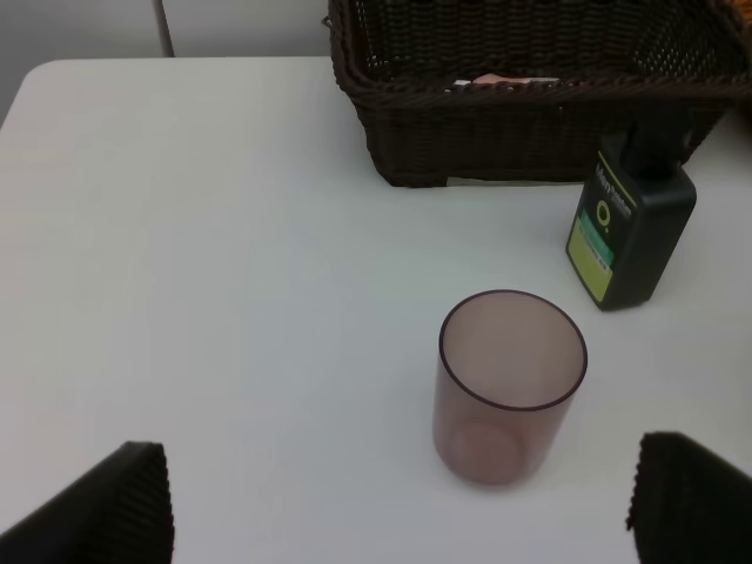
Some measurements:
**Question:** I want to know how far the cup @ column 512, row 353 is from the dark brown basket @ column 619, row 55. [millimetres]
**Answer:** My estimate is 364 mm.

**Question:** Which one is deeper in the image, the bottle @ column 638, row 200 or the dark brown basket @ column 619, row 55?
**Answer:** The dark brown basket is farther.

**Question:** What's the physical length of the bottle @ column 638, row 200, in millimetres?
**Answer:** Estimated 135 mm.

